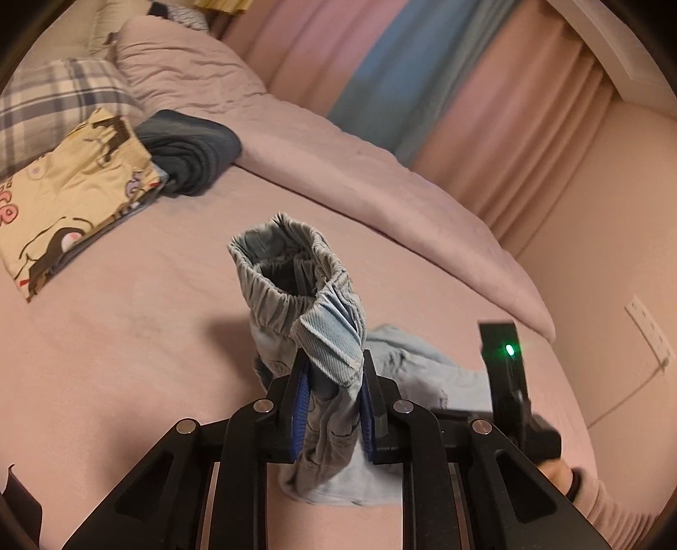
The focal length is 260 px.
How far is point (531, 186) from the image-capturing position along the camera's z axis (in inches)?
44.02

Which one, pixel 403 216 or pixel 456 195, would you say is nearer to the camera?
pixel 403 216

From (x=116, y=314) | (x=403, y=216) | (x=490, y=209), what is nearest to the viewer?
(x=116, y=314)

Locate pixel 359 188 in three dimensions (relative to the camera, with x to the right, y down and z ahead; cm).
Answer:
(4.9, -21.3, 51.4)

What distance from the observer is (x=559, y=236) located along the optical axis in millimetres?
1093

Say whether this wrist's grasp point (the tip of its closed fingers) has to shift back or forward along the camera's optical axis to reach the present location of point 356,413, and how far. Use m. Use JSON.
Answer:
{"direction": "back", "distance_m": 0.033}

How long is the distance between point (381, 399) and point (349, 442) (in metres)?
0.04

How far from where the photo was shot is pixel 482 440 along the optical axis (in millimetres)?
58

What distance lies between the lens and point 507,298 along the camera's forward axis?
2.108ft

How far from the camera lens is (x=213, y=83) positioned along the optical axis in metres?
0.54

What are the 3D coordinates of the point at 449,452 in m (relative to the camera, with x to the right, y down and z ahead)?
(0.033, 0.047, 0.061)

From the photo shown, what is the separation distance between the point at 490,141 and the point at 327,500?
1.50 meters

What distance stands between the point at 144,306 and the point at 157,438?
0.11m

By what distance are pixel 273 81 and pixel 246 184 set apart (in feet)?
3.10

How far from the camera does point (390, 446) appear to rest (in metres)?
0.07

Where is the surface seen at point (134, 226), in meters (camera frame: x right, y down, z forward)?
(-0.229, -0.074, 0.229)

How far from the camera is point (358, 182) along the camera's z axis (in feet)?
1.71

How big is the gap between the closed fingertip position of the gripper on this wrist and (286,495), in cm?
10.5

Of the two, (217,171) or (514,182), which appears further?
(514,182)

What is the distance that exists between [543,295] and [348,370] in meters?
1.50

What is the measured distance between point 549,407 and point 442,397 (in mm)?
420

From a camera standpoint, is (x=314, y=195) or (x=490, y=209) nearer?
(x=314, y=195)

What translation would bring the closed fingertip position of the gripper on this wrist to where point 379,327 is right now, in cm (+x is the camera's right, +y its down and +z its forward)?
(5.0, 0.6, 16.7)

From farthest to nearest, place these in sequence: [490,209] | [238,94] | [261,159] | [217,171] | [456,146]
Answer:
[490,209] > [456,146] > [238,94] > [261,159] > [217,171]

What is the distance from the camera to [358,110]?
1016mm

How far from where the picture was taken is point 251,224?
0.35 meters

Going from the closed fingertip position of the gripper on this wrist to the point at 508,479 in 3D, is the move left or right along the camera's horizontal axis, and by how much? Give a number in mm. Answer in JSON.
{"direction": "right", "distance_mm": 48}
